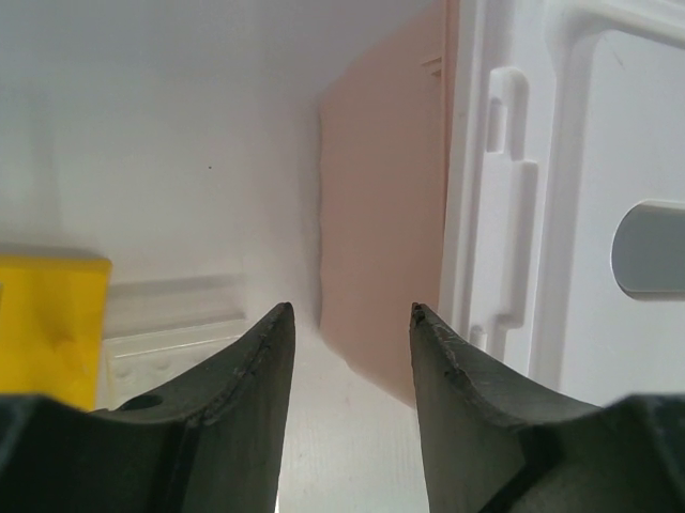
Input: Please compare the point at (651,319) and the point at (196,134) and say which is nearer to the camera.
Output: The point at (651,319) is the nearer one.
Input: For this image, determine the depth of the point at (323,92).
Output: Roughly 28.4 centimetres.
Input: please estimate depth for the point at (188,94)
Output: Roughly 24.2 centimetres.
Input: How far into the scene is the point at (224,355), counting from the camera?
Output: Close to 10.0 centimetres.
